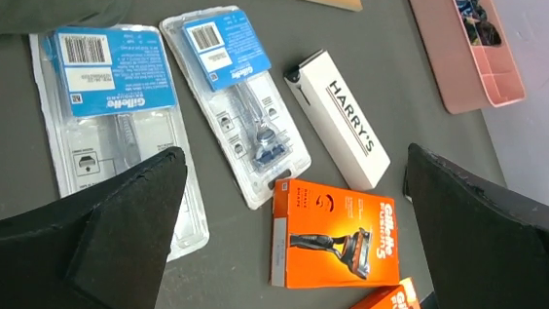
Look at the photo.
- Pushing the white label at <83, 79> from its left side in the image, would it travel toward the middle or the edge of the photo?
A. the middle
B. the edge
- A.
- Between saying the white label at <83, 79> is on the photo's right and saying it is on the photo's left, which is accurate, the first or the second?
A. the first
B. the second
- B.
